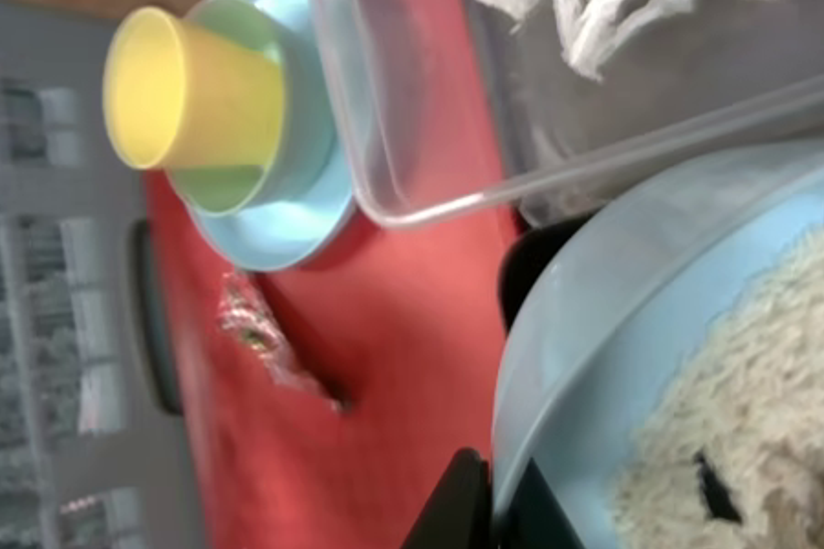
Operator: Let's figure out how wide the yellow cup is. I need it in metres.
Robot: 0.090
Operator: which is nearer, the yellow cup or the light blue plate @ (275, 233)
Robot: yellow cup
